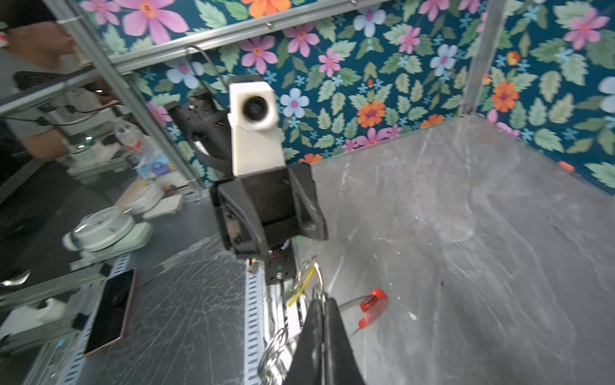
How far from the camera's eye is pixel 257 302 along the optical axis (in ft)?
1.51

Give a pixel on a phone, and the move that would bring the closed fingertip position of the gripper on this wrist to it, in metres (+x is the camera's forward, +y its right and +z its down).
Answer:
(110, 310), offset (0.395, -0.481, 0.213)

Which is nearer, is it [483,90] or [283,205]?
[283,205]

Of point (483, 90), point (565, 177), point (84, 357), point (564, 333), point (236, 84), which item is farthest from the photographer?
point (483, 90)

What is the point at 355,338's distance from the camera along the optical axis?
390 millimetres

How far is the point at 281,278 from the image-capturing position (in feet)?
1.57

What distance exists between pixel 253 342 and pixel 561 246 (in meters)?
0.63

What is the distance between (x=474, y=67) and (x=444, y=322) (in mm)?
758

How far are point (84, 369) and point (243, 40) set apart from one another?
0.74m

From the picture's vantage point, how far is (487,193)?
543 millimetres

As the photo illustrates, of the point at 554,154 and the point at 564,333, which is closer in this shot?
the point at 564,333

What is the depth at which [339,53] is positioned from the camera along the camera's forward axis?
621mm

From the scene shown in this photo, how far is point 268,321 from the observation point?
0.43 metres

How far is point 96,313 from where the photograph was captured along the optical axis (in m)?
0.49

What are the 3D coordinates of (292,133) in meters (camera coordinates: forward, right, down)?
(0.737, -0.101, -0.166)

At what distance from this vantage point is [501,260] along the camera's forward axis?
435 mm

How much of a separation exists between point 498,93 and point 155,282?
3.666 ft

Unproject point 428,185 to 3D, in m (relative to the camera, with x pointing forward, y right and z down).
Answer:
(0.595, 0.289, -0.001)
